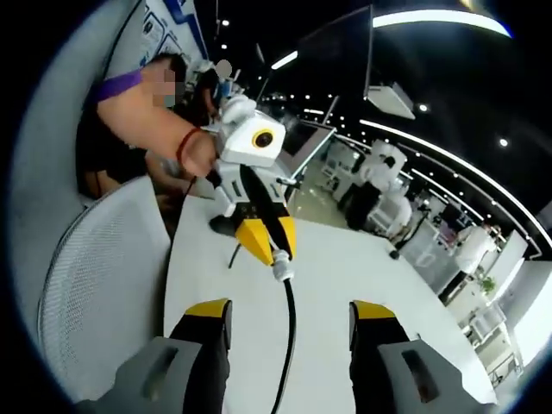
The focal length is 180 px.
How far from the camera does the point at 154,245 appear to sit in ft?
0.949

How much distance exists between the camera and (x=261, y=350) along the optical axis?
24.4cm

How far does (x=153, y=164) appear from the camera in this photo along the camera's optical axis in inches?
29.67

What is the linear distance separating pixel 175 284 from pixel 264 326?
18.2 cm

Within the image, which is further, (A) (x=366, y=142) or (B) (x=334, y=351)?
(A) (x=366, y=142)

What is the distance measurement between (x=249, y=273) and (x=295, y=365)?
223 millimetres

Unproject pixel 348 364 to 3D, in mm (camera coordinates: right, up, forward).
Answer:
(130, -304, 263)

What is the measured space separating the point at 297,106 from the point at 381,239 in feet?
15.057

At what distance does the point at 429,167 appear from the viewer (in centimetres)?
373.3

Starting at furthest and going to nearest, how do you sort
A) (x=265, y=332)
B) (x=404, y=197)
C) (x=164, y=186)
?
(x=404, y=197) → (x=164, y=186) → (x=265, y=332)

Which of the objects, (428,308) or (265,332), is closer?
(265,332)

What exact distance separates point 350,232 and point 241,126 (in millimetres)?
844

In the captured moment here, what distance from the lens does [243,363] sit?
210 mm

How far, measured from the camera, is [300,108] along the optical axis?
14.519ft

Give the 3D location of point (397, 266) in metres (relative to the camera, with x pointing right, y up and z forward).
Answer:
(0.592, -0.266, 0.800)

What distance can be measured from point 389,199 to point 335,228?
2407mm

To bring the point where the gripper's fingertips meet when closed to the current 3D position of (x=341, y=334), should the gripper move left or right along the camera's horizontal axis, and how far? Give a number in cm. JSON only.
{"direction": "right", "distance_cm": 12.6}

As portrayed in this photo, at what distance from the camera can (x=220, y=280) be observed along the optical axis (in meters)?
0.338

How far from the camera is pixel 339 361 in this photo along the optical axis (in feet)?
0.871

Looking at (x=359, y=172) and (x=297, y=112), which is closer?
(x=359, y=172)

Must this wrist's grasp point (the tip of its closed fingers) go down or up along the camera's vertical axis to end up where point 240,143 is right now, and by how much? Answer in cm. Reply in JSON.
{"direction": "up", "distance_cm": 13.9}

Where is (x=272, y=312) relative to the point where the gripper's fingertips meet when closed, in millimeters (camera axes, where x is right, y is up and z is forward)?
(-26, -131, 201)

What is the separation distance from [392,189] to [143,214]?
3.277 meters

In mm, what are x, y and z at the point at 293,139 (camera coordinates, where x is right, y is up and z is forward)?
(43, 337, 760)

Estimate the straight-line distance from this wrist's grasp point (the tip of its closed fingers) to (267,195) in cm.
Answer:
11.7

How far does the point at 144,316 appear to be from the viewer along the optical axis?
0.194 m

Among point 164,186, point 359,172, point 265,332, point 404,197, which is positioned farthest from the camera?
point 359,172
